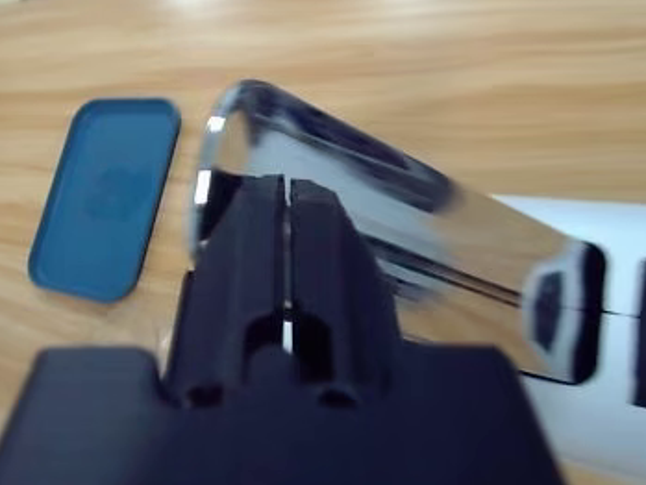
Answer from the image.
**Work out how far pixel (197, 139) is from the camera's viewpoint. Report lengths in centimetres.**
57.1 cm

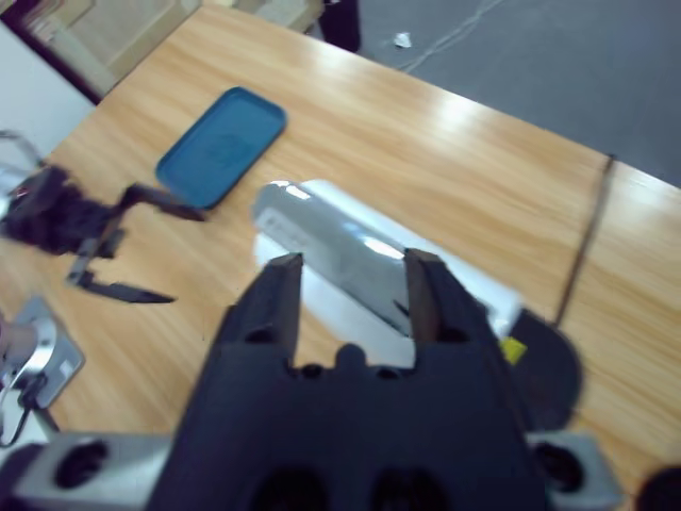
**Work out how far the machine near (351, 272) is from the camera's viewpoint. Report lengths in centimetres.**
21.7 cm

